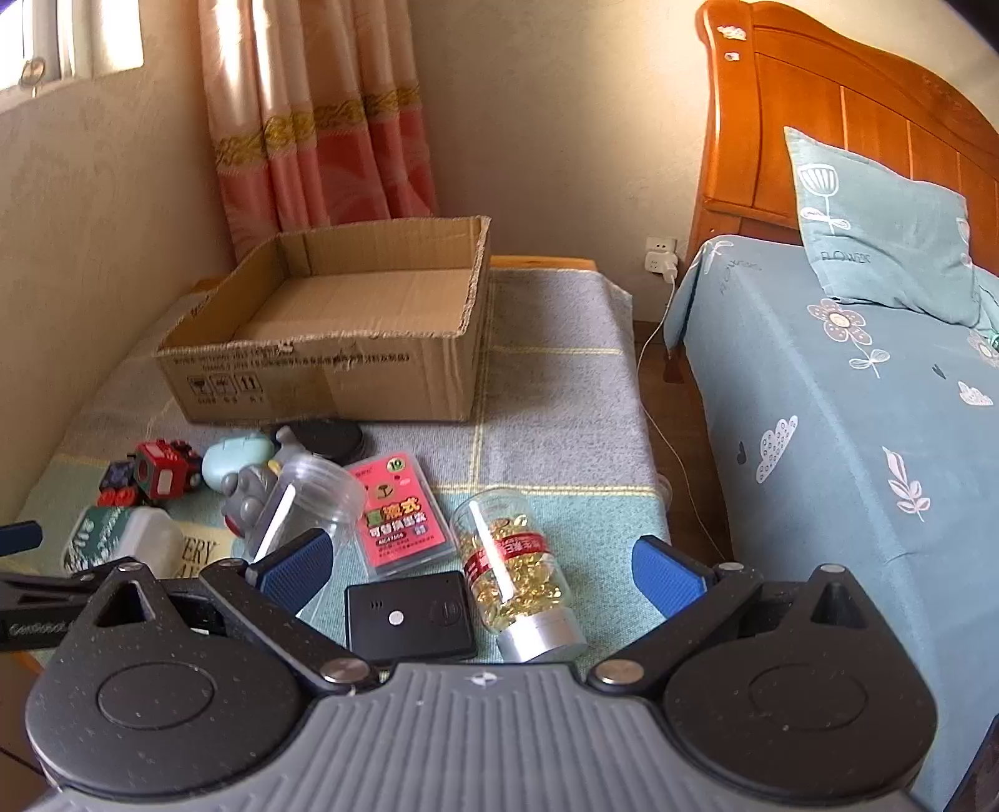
The distance of the grey spiky toy seen at column 247, row 497 from the medical cotton swab tub seen at column 119, row 538 is about 3.8 inches.
The distance of the capsule bottle seen at column 519, row 575 from the bed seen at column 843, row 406 is about 22.3 inches.
Between the capsule bottle and the grey spiky toy, the one lying at greater depth is the grey spiky toy.
In reality, the red card pack is 1.9 inches wide.
The empty cardboard box seen at column 325, row 375 lies at a distance from the red card pack seen at column 400, row 519 of about 4.5 inches.
Of the pair the red toy train and the medical cotton swab tub, the one farther out is the red toy train.
